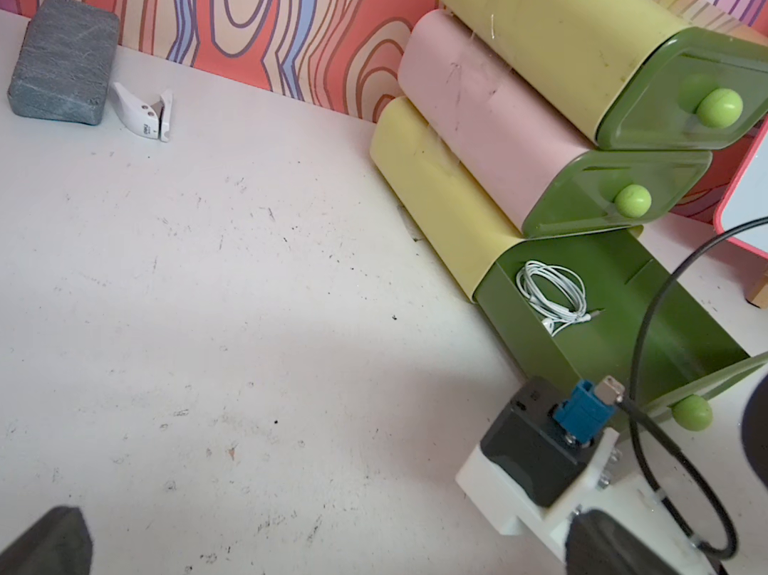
lateral correction for the white clip: left
the grey block relative offset (hand frame): left by 22.4 cm, then up by 3.4 cm, then forward by 34.0 cm
forward reach from the fingertips to the white clip: 35.5 cm
